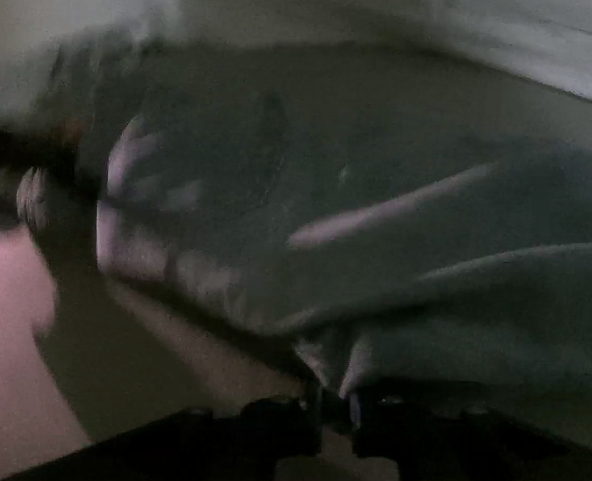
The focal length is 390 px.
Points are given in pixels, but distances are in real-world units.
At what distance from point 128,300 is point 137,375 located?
0.183 feet

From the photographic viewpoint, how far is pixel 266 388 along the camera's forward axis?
166 millimetres

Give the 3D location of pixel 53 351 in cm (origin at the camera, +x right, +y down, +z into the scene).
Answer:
(-16.6, 6.8, 21.8)

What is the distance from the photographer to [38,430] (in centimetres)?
17.8

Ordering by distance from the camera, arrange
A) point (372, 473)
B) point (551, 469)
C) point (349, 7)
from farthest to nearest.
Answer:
point (349, 7), point (372, 473), point (551, 469)

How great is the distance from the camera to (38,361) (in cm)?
21.4

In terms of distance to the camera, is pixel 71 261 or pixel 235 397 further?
pixel 71 261

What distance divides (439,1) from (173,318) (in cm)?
43.1

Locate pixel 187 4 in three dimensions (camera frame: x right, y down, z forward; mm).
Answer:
(-198, -419, 579)

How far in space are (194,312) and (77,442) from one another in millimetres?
103

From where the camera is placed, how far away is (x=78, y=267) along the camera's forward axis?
0.883 feet

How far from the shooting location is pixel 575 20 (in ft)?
0.949

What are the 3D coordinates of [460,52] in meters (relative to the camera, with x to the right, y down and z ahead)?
(0.190, -0.235, 0.405)

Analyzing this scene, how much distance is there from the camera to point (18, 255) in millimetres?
301

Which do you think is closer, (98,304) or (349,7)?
(98,304)

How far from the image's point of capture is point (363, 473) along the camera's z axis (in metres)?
0.129

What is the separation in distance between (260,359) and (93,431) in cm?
10.7

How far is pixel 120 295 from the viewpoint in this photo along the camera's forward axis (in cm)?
24.0

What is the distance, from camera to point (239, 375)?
174mm

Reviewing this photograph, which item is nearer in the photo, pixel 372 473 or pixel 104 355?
pixel 372 473

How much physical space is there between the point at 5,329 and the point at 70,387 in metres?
0.106

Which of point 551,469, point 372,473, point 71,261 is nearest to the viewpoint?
point 551,469

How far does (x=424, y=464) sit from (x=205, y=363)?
146mm
